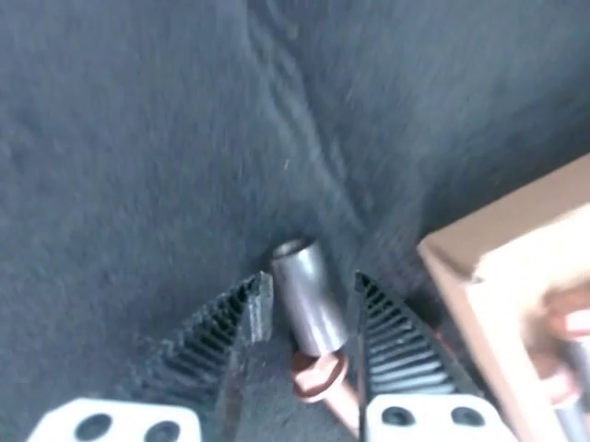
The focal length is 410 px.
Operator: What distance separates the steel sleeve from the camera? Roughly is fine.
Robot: 5 inches.
